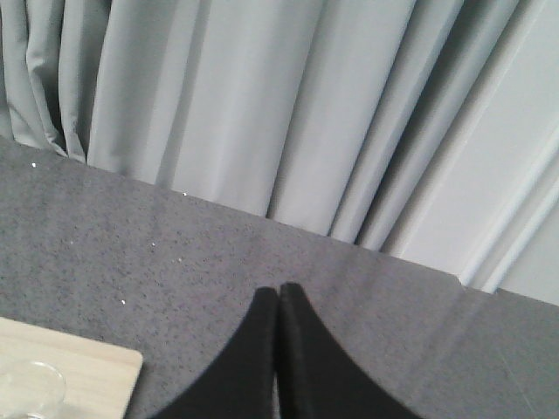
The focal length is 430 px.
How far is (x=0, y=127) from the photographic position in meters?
0.651

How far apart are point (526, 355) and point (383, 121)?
0.399 metres

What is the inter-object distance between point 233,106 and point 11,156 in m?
0.325

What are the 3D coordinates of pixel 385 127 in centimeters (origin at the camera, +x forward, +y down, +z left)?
(64.5, -11.1, -15.5)

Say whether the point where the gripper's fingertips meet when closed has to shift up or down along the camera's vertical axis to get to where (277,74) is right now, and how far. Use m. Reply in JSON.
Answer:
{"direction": "up", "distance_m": 0.210}

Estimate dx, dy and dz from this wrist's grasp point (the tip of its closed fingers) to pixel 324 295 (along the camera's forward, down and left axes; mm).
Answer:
(471, 99, -57)

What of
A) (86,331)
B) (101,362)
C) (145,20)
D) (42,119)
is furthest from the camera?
(42,119)

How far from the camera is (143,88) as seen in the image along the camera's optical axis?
0.631 meters

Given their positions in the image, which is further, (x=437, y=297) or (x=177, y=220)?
(x=437, y=297)

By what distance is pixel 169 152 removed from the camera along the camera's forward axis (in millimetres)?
688

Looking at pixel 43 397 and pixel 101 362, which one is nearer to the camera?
pixel 43 397

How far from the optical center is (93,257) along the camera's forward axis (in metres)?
0.501

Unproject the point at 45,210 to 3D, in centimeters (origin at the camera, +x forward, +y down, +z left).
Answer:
(54.3, 1.3, 29.8)

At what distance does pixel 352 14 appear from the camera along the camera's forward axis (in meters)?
0.589

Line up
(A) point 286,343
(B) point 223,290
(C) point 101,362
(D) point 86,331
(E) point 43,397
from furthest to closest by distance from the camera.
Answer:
(B) point 223,290, (D) point 86,331, (C) point 101,362, (E) point 43,397, (A) point 286,343

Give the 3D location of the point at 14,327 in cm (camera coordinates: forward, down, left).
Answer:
(36.9, 10.9, 23.0)

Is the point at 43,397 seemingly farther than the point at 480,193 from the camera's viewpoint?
No

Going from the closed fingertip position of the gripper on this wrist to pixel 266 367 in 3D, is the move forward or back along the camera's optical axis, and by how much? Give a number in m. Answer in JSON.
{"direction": "back", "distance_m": 0.042}

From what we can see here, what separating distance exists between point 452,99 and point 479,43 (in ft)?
0.262

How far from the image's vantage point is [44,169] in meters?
0.619

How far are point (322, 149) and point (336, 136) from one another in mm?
31

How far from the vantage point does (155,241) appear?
1.853 ft

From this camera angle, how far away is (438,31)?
58.3 cm

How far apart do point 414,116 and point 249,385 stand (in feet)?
2.124

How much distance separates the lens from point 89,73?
60.5cm

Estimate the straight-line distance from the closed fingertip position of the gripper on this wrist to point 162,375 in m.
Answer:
0.330

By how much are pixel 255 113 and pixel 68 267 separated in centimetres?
32.1
